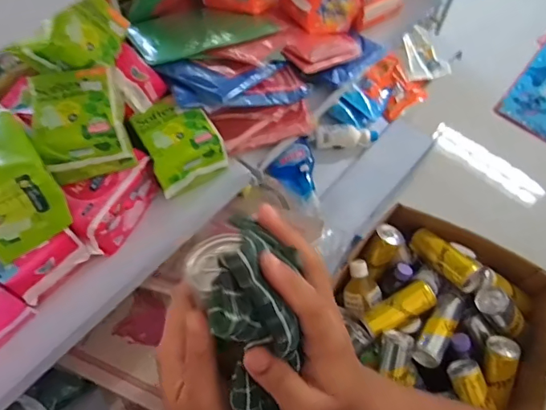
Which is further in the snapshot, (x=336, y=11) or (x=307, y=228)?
(x=307, y=228)

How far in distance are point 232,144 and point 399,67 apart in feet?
2.44

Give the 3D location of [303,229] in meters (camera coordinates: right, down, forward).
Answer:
(0.066, 0.053, 1.047)

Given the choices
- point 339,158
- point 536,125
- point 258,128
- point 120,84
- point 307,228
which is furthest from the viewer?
point 536,125

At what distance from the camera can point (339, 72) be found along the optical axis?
734mm

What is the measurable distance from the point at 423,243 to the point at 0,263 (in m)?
0.69

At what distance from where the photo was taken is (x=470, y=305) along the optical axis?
2.775ft

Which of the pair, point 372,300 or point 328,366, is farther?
point 372,300

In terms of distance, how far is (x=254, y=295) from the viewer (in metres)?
0.26

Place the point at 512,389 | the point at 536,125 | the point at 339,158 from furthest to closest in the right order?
the point at 536,125 → the point at 339,158 → the point at 512,389

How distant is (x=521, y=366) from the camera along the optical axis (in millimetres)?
801

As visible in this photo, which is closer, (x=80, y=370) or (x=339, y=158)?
(x=80, y=370)

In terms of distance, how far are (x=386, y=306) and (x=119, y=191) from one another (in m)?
0.50

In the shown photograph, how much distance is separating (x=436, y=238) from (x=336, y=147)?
1.231ft

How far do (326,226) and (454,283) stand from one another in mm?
282

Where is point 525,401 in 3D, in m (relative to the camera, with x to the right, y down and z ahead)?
(0.417, 0.324, 0.794)

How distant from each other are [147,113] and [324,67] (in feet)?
0.85

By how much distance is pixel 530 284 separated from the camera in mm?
842

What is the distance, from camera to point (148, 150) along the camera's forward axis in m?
0.59

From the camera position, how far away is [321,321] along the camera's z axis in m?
0.28

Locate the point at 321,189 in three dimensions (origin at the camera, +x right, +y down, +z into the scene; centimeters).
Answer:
(12.0, -3.9, 118.2)

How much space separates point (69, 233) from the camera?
54.7 cm

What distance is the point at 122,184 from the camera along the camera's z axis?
1.875 ft
